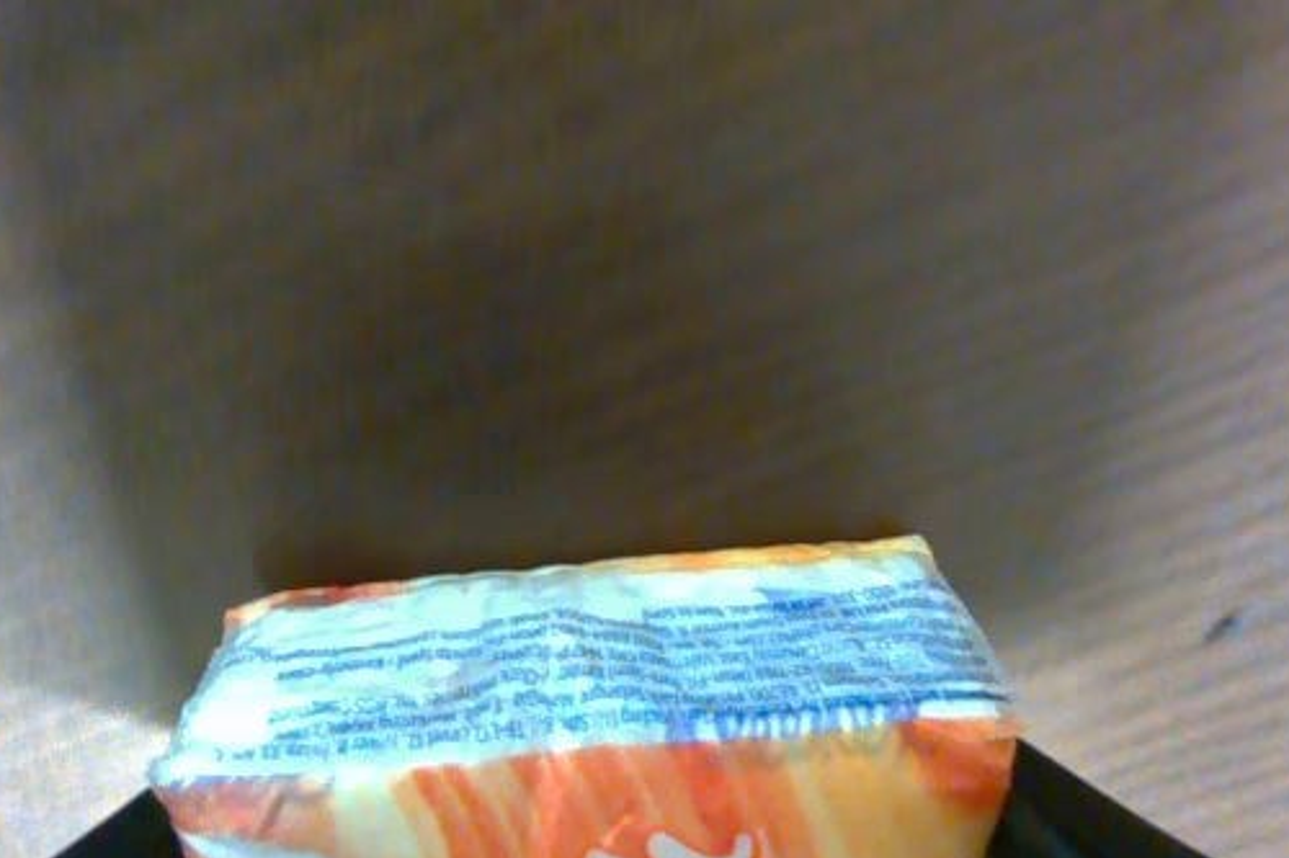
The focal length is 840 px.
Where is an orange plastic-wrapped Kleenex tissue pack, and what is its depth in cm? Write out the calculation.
Pixel: (689, 738)
Edges: (173, 744), (1013, 730)
Size in pixels = sqrt((1013 - 173)^2 + (744 - 730)^2) = 840 px
Physical size ≈ 7.1 cm
Depth = focal length * physical size / size in pixels = 840 * 7.1 / 840 = 7.1 cm
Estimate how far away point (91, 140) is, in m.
0.071
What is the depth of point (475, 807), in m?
0.067
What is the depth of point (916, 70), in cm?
7.2
